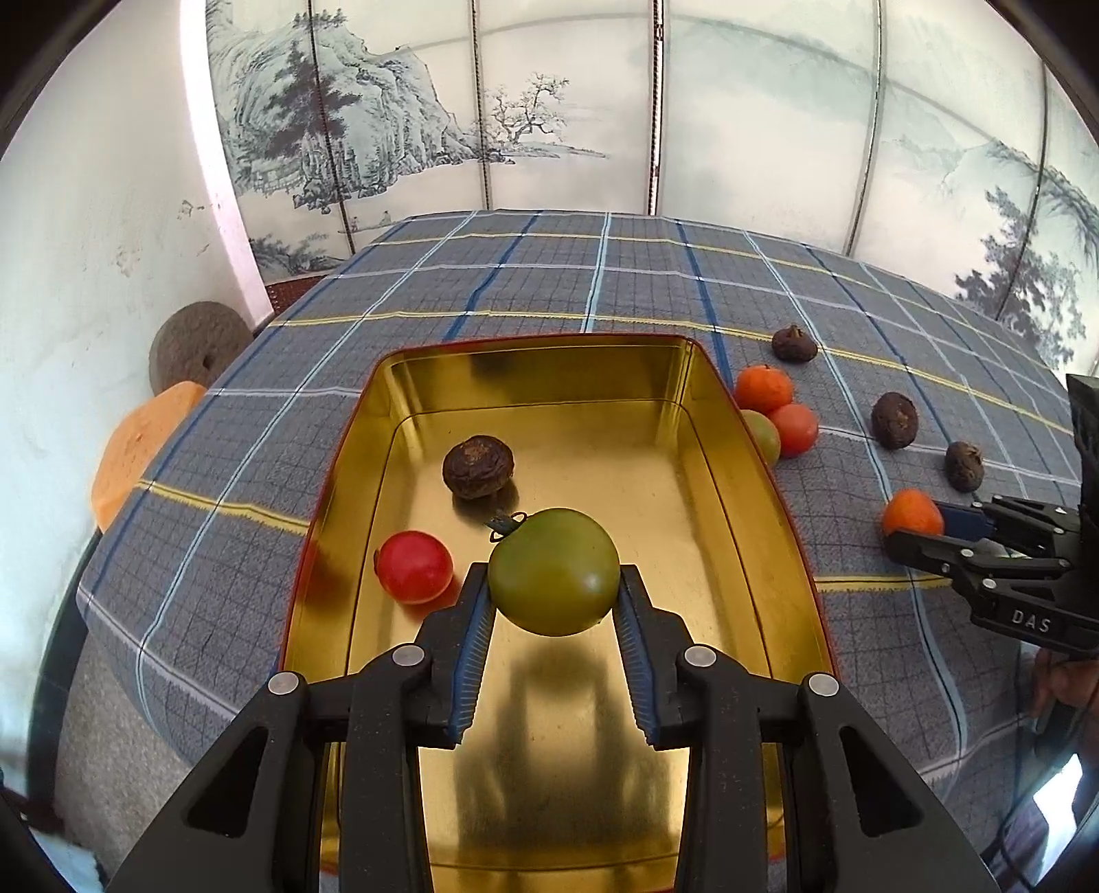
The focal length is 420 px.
Would the small red tomato near (x=414, y=567) make it through a 2.1 inches-wide passage? (Y/N)
Answer:
Y
Is the dark wrinkled fruit nearer the camera than the green tomato near (x=553, y=571), or is it the reverse?
Answer:
green tomato
Depth of the small red tomato near (x=414, y=567) from the viewer? (in inches)
Answer:
6.1
